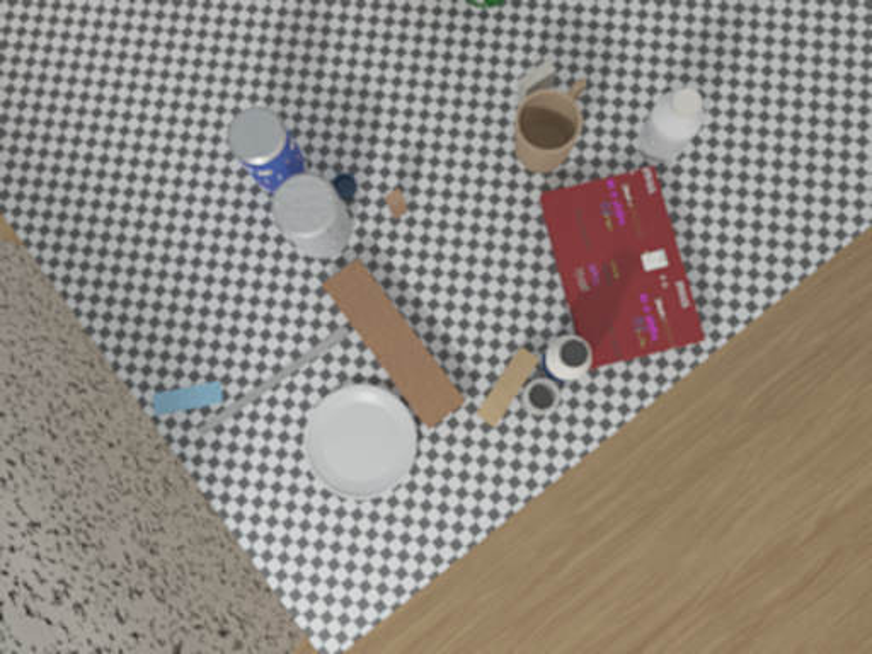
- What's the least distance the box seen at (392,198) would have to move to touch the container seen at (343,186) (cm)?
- 4.5 centimetres
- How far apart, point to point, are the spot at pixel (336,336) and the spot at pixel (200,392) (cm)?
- 17.7 centimetres
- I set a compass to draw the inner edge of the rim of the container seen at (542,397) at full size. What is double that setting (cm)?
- 3.1 centimetres
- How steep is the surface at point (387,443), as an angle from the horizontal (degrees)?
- 0 degrees
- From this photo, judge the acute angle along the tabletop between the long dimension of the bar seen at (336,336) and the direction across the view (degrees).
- 35 degrees
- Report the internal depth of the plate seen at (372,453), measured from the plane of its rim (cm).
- 0.9 centimetres
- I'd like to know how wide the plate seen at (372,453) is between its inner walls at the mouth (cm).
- 12.7 centimetres
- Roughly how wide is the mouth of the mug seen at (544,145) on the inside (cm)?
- 6.9 centimetres
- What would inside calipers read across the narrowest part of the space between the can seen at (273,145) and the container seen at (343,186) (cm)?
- 3.5 centimetres
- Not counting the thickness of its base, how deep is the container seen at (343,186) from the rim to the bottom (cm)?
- 1.0 centimetres
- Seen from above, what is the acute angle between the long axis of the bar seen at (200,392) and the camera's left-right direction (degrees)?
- 11 degrees
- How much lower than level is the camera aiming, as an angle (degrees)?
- 82 degrees
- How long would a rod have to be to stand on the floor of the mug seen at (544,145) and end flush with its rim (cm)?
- 7.6 centimetres
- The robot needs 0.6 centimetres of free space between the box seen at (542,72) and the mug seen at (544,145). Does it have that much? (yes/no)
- yes
